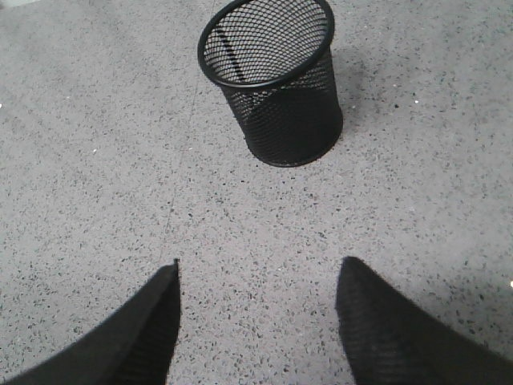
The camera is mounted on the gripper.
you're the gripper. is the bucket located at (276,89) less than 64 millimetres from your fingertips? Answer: no
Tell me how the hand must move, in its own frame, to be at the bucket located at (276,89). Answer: right: 12 millimetres / up: 41 millimetres / forward: 142 millimetres
